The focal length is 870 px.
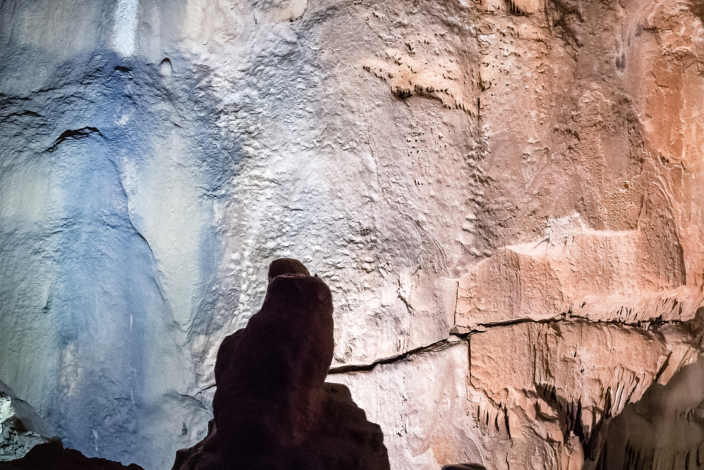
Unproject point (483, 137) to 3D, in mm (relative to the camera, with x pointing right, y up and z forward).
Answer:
(600, 443, 3907)

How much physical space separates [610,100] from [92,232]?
245 cm

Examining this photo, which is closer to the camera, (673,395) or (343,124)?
(343,124)

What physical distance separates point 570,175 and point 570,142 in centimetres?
16

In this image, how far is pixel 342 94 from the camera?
12.4ft

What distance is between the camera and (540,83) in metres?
3.96

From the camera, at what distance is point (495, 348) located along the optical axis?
3.95m

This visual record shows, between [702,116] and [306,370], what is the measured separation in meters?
2.54

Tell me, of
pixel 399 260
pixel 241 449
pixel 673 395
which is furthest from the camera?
pixel 673 395

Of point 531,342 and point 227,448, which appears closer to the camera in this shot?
point 227,448

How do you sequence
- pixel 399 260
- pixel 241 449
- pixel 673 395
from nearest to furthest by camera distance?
pixel 241 449
pixel 399 260
pixel 673 395

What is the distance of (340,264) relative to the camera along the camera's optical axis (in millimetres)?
3716

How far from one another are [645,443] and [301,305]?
3.76 metres

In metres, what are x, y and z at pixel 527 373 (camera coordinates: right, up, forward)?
(0.83, -0.65, 4.02)

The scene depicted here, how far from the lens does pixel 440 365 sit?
3852mm

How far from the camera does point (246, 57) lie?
4.05m

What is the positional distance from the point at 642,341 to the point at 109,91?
9.16ft

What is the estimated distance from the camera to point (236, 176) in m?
3.92

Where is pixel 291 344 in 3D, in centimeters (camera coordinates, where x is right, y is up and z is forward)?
(-16, -30, 239)

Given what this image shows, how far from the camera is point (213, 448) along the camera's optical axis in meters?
2.84

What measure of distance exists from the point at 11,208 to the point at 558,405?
2666mm

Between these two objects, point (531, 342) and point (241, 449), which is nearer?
point (241, 449)

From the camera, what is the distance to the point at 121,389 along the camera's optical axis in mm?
4014
